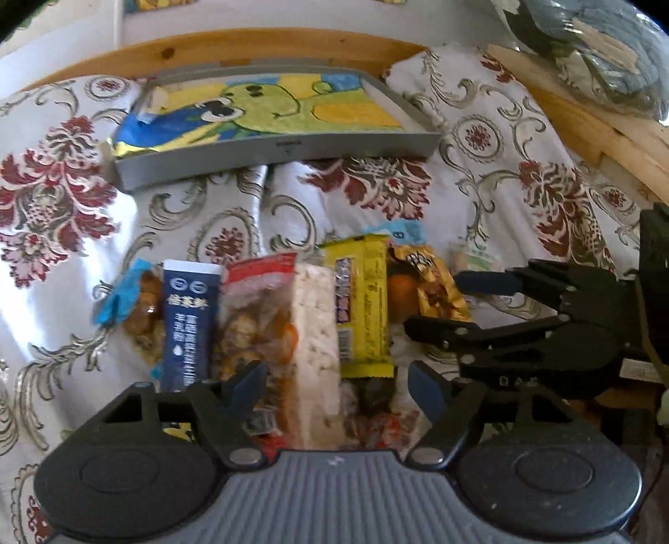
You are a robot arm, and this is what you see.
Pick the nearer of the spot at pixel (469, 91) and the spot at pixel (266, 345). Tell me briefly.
The closer one is the spot at pixel (266, 345).
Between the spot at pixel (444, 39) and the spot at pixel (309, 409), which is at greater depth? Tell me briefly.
the spot at pixel (444, 39)
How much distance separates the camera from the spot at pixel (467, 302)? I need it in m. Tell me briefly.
About 0.261 meters from the camera.
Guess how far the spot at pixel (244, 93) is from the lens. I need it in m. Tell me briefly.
Somewhere near 0.371 meters.
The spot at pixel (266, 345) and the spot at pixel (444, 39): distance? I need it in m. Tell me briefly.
Roughly 0.737 meters in a straight line.
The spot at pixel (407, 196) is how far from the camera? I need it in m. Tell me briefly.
0.295 meters.
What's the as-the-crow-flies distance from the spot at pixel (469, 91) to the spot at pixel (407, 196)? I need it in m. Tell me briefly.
Around 0.235 meters.
